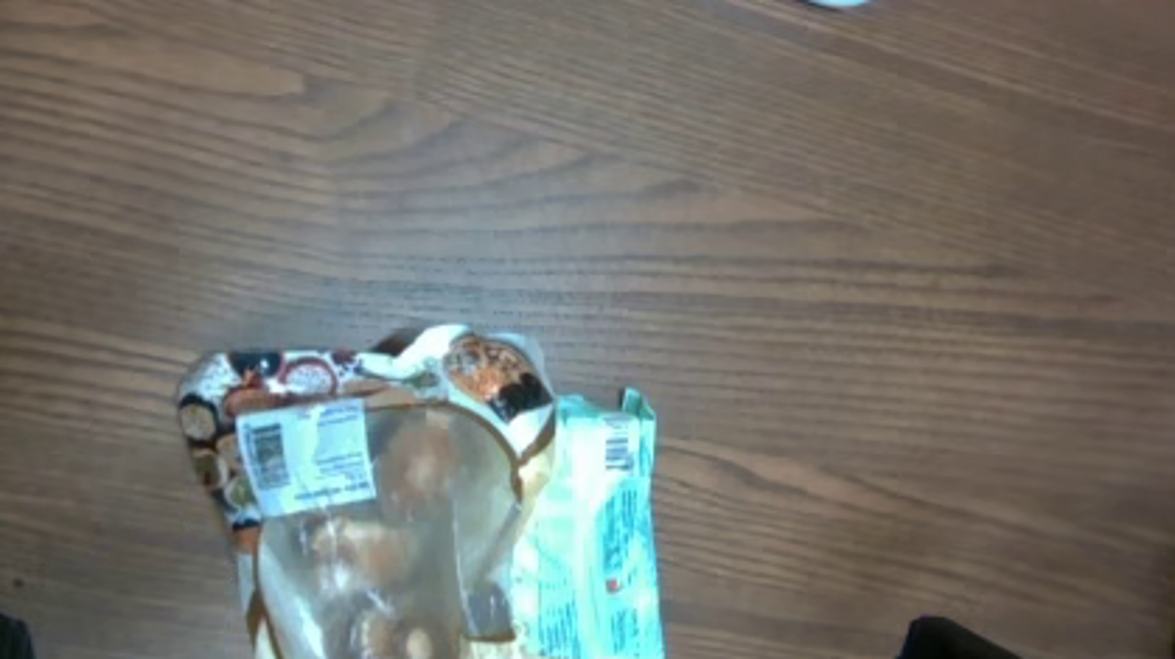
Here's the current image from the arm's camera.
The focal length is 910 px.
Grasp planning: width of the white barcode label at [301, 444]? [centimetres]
5 centimetres

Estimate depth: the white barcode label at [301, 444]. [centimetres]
34 centimetres

